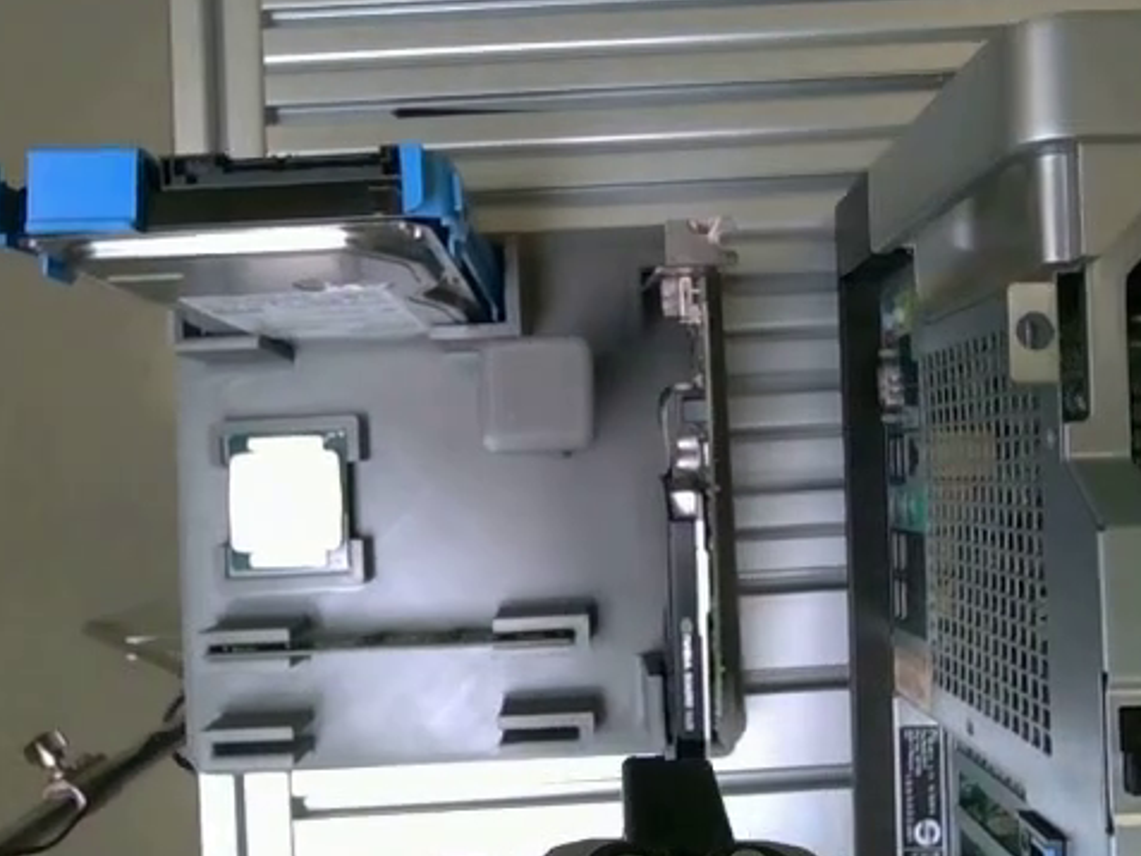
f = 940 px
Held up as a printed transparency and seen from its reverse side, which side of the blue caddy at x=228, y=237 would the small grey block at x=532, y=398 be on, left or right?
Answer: left
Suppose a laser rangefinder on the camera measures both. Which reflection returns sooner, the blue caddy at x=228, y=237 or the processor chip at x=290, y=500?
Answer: the blue caddy
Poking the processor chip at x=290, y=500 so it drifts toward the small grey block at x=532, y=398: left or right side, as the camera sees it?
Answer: left
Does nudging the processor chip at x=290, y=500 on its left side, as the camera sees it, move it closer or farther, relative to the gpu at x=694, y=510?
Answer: closer
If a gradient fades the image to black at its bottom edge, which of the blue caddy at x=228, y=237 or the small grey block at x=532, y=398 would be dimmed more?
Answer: the small grey block
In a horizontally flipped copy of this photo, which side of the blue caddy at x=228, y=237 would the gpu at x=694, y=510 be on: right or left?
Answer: left
